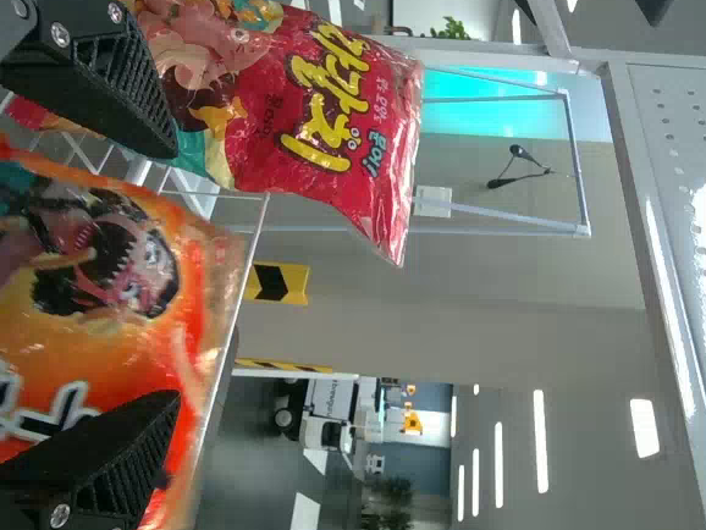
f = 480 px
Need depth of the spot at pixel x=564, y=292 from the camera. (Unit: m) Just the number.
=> 1.38
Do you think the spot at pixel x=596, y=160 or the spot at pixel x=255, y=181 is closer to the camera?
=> spot at pixel x=255, y=181
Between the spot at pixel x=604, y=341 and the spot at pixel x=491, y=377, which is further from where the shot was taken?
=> spot at pixel x=491, y=377
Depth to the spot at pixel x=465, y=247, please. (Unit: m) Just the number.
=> 1.49
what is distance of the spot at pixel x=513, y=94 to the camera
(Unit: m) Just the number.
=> 1.61
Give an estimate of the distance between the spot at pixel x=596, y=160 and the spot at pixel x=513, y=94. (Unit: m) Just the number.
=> 0.37
